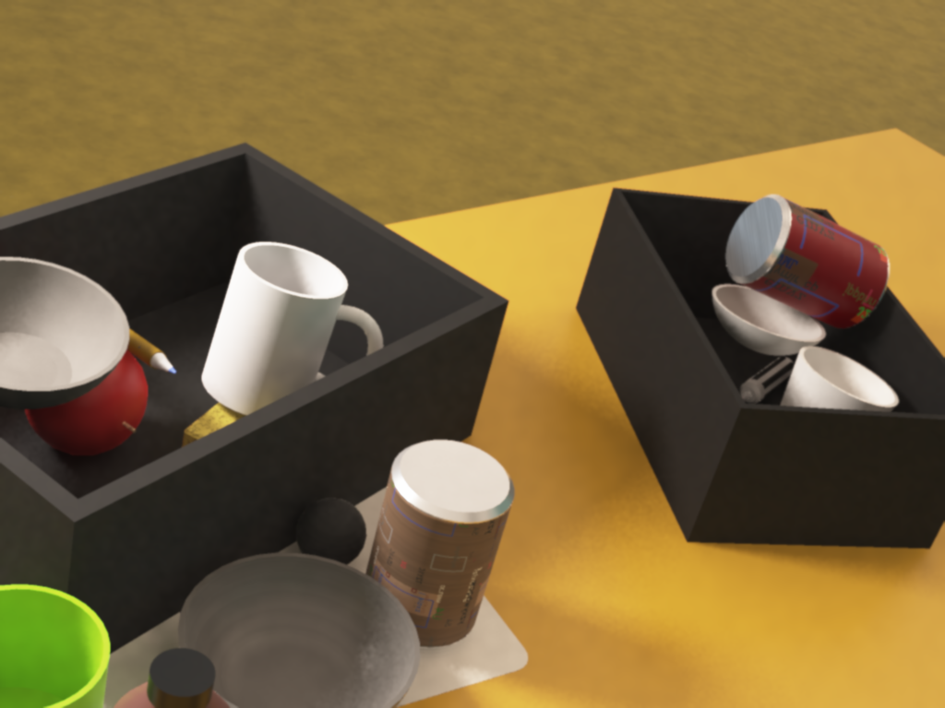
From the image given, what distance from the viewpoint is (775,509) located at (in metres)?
1.04

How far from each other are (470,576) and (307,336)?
0.631 ft

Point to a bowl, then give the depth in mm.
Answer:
[301,634], 878 mm

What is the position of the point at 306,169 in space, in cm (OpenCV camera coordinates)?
(-31.3, -34.9, 278.1)

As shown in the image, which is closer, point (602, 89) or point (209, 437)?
point (209, 437)

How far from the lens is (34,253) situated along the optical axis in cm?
99.2

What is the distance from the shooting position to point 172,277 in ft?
3.69

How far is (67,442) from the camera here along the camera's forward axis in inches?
36.78

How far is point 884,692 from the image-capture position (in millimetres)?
959

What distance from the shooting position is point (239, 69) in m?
3.08

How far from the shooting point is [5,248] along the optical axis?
3.173ft

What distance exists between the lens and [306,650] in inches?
34.23

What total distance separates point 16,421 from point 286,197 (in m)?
0.26

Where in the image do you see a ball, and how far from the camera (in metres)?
(331, 530), 0.910 metres

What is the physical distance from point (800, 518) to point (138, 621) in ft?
1.56

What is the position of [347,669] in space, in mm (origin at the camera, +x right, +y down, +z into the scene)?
(-73, 185, 864)

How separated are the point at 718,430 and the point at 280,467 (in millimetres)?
309

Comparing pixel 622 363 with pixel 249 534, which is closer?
pixel 249 534

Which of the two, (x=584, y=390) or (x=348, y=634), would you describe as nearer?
(x=348, y=634)
